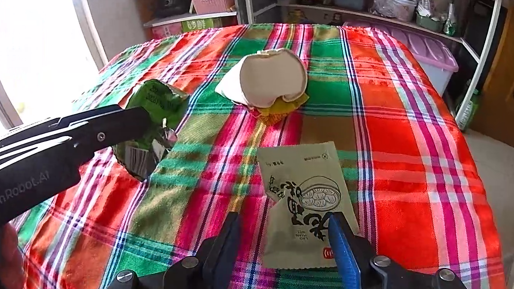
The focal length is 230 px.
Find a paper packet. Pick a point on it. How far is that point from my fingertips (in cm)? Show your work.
Where the fingertips would meet: pixel (284, 225), depth ≈ 12.9 cm
Paper packet: pixel (302, 177), depth ≈ 14.5 cm
Forward = object depth - fingertip depth = 14.5 - 12.9 = 1.6 cm
Right of the fingertips ≈ 1.1 cm
Down from the fingertips ≈ -2.7 cm
Distance = √(forward² + right² + down²) = √(1.6² + 1.1² + (-2.7)²) = 3.3 cm
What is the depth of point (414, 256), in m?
0.107
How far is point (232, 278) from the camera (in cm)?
11.0
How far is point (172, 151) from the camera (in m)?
0.170
